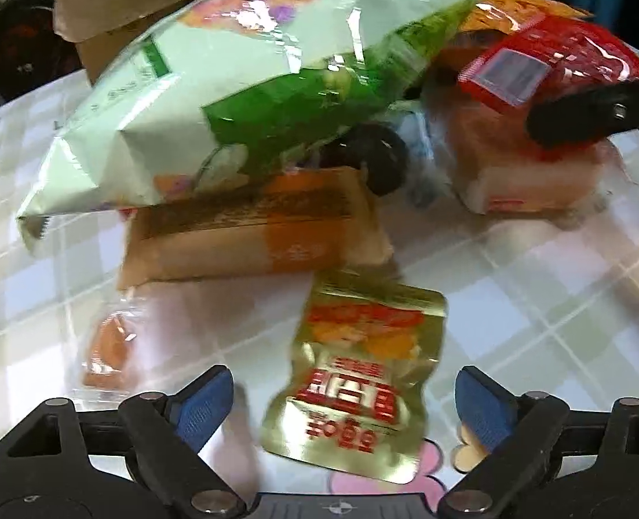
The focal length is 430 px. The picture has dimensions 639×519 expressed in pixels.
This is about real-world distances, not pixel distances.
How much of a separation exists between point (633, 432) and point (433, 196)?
0.173 metres

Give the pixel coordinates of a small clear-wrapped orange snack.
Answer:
[110,349]

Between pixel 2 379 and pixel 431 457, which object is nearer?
pixel 431 457

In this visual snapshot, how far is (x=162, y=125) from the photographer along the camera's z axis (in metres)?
0.115

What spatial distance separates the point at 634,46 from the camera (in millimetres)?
472

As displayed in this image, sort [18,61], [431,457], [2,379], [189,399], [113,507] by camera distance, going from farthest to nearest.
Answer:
[18,61] > [2,379] > [431,457] > [189,399] > [113,507]

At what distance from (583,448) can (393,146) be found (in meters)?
0.183

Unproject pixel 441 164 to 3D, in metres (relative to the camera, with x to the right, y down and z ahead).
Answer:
(0.066, -0.053, 0.227)

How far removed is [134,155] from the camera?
11.6 cm

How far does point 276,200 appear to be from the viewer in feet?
0.609

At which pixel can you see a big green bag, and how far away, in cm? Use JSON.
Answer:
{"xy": [258, 88], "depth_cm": 12.1}

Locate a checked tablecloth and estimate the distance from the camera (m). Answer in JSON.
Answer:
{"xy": [554, 297], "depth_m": 0.184}

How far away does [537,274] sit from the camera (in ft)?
0.632

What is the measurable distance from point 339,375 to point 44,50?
4.304 feet

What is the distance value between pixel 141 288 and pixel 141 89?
108mm

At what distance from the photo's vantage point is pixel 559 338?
17.0cm

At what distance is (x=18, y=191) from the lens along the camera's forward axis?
26.2 cm

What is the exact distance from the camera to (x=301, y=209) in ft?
0.600

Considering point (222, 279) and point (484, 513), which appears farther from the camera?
point (222, 279)

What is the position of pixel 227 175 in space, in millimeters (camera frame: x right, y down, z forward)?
(-31, -28, 142)

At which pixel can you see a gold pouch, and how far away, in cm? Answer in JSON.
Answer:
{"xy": [360, 378], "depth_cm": 16.2}

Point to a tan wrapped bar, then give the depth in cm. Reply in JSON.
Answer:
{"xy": [252, 239], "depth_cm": 18.1}
